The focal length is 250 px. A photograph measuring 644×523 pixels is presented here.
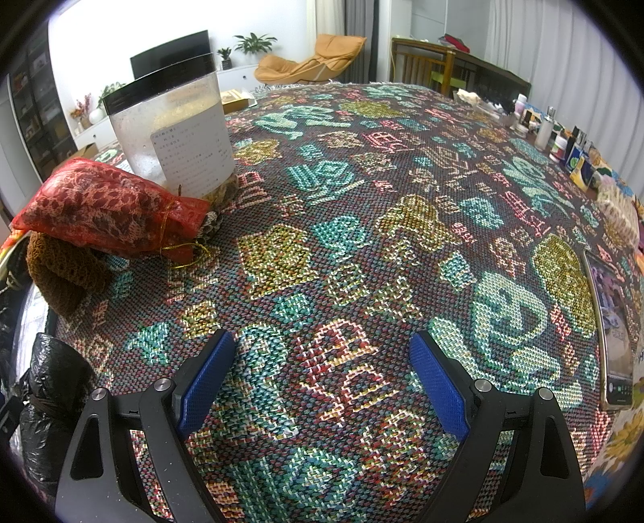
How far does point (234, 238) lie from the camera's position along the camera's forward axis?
17.3 centimetres

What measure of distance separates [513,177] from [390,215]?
0.746 ft

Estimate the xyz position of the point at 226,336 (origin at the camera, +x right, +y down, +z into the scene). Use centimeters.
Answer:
(-4.4, 3.3, 10.9)

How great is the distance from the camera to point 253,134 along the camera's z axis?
0.954 ft

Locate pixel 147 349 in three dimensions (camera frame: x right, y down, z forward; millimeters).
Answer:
(-104, 50, 120)

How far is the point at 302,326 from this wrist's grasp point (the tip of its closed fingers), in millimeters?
11

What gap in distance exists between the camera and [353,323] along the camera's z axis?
0.431 feet

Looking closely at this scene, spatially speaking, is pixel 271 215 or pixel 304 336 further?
pixel 271 215

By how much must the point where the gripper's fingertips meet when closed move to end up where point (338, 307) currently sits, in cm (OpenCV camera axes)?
(1.0, -1.4, 0.8)

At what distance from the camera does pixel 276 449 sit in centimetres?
9.1

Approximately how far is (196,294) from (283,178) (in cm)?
13.2

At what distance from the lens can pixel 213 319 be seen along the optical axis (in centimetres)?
13.4

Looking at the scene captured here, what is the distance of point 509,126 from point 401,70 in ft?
5.813

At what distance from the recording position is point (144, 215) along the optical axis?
119mm

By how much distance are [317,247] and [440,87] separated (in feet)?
7.624

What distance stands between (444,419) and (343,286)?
0.094 meters

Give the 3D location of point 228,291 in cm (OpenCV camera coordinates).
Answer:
(-5.5, 1.5, 14.6)

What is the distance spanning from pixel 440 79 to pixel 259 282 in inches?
94.74

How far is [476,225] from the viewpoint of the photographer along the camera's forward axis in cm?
18.0

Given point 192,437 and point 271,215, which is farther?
point 271,215

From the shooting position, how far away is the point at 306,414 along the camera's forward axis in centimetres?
10.3

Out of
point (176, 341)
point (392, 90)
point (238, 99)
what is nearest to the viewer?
point (176, 341)

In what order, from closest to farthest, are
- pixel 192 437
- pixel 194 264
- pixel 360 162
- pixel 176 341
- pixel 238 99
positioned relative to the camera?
pixel 192 437 < pixel 176 341 < pixel 194 264 < pixel 360 162 < pixel 238 99

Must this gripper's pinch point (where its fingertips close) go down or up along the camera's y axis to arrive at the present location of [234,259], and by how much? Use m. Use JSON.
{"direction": "up", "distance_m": 0.042}

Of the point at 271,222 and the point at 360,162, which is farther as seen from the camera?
the point at 360,162

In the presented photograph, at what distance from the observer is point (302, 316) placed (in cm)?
13.6

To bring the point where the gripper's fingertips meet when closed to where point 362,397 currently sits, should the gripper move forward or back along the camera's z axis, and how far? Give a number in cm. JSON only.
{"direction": "back", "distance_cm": 2.2}
